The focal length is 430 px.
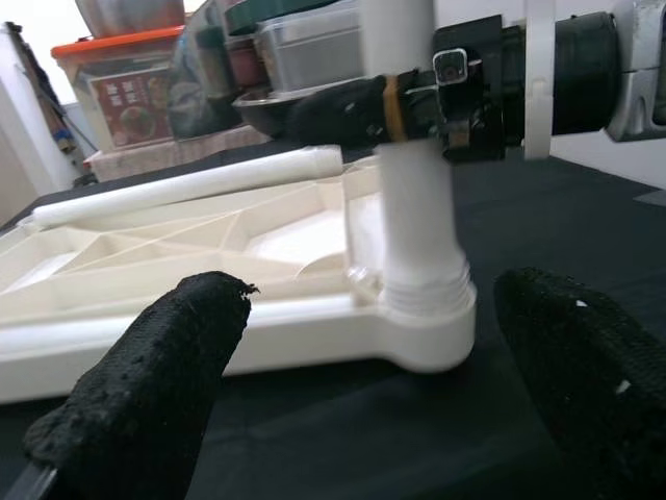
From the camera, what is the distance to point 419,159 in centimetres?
18.5

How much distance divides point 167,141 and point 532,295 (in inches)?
43.34

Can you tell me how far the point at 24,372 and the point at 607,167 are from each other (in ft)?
1.746

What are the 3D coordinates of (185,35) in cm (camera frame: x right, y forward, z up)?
(-35.6, 97.1, 50.4)

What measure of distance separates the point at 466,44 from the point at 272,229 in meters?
0.290

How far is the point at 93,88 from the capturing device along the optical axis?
3.181 feet

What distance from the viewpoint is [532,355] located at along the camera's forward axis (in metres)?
0.086

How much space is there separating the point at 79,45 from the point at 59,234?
739mm

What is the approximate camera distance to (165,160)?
103.4 cm

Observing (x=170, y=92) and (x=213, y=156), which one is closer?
(x=213, y=156)

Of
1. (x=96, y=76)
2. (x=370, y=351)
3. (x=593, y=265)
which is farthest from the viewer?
(x=96, y=76)

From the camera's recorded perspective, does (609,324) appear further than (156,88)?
No

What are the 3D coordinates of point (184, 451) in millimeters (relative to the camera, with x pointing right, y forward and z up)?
(-26, 70, -33)

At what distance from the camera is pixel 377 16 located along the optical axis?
17.2 centimetres

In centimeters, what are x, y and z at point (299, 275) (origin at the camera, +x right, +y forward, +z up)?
(-2.3, 25.3, -1.5)

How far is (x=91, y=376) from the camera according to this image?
62 millimetres

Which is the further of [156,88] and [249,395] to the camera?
[156,88]

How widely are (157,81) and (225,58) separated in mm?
172

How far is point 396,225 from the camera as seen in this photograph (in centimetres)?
20.7

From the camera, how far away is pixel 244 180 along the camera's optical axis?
1.499 ft

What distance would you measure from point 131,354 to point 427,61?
161 millimetres

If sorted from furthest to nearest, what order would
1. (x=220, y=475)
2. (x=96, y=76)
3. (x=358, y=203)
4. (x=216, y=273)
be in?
(x=96, y=76) → (x=358, y=203) → (x=220, y=475) → (x=216, y=273)

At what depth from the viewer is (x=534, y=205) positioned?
38.8cm
